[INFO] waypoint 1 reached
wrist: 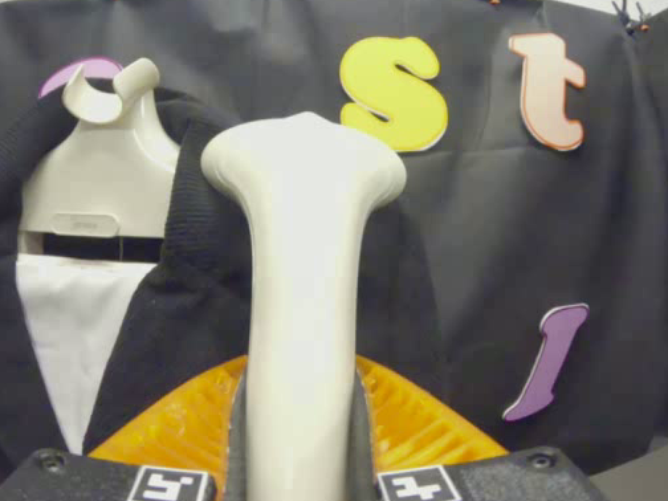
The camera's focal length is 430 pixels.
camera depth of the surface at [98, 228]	8.8 inches
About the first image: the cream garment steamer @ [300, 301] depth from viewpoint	4.9 inches
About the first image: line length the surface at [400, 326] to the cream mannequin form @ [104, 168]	8.1 inches
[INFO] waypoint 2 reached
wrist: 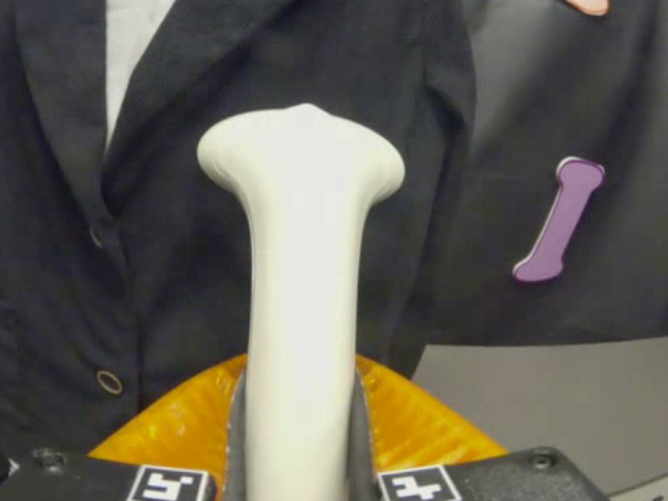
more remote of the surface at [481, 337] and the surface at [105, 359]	the surface at [481, 337]
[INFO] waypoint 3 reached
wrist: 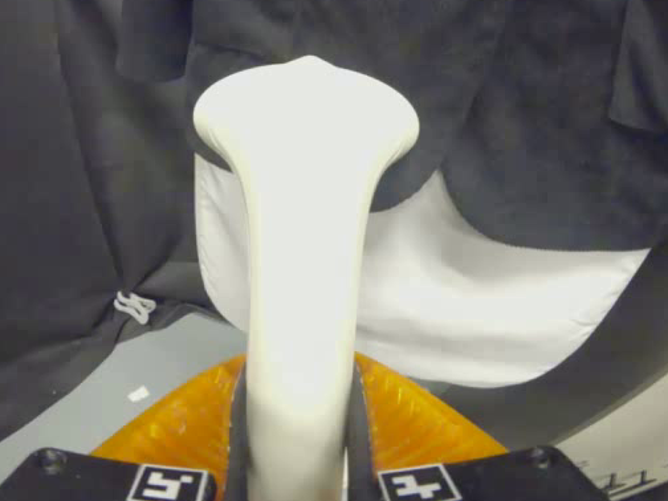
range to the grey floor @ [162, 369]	45.7 inches
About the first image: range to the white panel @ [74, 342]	8.2 inches
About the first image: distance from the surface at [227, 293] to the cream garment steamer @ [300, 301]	3.9 inches
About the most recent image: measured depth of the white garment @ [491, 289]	11.3 inches
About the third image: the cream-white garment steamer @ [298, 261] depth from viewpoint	5.0 inches
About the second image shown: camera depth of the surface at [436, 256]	11.6 inches
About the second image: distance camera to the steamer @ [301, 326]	4.7 inches
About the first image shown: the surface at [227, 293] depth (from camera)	8.3 inches
